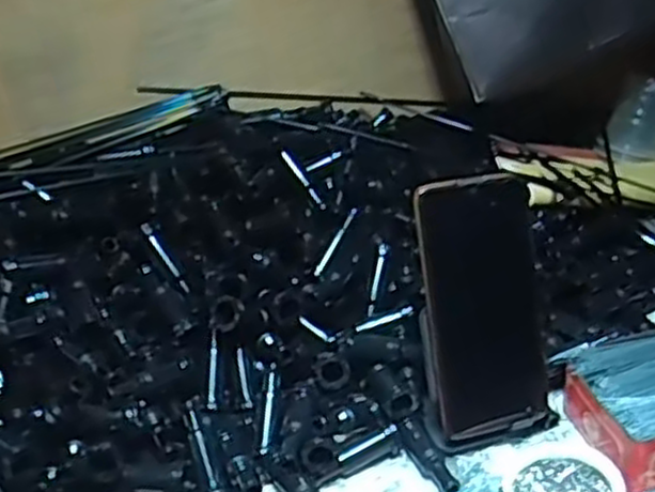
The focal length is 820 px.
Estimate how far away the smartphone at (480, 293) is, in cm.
54.1
